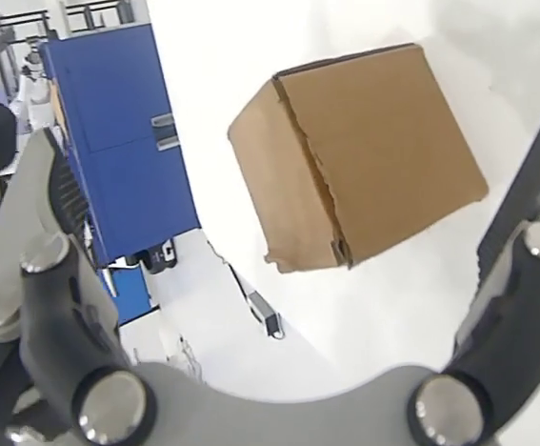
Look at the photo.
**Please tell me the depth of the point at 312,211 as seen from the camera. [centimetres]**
19.5 cm

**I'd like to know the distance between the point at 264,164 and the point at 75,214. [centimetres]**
11.9 cm

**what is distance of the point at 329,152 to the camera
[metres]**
0.186 m

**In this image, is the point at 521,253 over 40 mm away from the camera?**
Yes

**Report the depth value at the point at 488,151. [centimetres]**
20.4 cm

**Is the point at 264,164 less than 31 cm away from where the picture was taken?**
Yes

